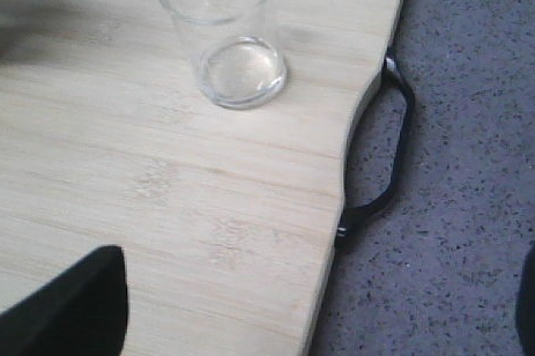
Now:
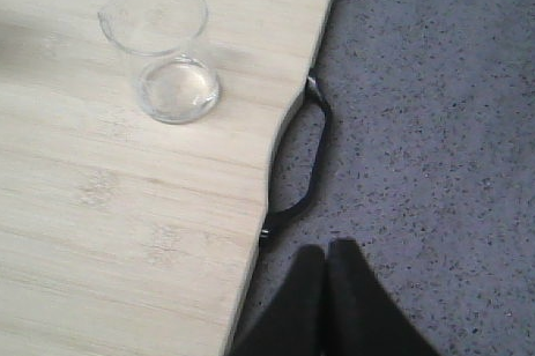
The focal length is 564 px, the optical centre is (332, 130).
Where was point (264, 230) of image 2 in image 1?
[340, 228]
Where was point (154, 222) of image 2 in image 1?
[216, 217]
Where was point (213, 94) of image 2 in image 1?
[279, 76]
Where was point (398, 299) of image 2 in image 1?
[504, 314]
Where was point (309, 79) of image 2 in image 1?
[386, 59]
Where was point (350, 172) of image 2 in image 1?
[438, 164]
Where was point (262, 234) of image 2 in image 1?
[339, 232]
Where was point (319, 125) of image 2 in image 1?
[399, 111]
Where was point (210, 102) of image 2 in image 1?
[277, 85]
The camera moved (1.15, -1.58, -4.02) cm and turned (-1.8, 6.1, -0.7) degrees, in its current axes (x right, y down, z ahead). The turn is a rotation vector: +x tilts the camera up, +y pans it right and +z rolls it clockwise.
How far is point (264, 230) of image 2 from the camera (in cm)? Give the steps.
Same point in image 1: (340, 228)
Lens distortion: small
With the camera's turn undone = (340, 228) rotated by (1.8, -6.1, 0.7) degrees = (279, 210)
Disparity in y = 210 - 230 = -20 px
Pixels from centre = 210 - 130 = 80 px
Depth = (focal length * move down - pixels from centre * move ahead) / disparity = (564 * (-1.58) - 80 * (-4.02)) / (-20) = (-891.12 - (-321.6)) / (-20) = -569.52 / (-20) = 28.5 cm
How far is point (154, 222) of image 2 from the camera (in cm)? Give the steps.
Same point in image 1: (216, 217)
Lens distortion: small
With the camera's turn undone = (216, 217) rotated by (1.8, -6.1, 0.7) degrees = (151, 199)
Disparity in y = 199 - 222 = -23 px
Pixels from centre = 199 - 130 = 69 px
Depth = (focal length * move down - pixels from centre * move ahead) / disparity = (564 * (-1.58) - 69 * (-4.02)) / (-23) = (-891.12 - (-277.38)) / (-23) = -613.74 / (-23) = 26.7 cm
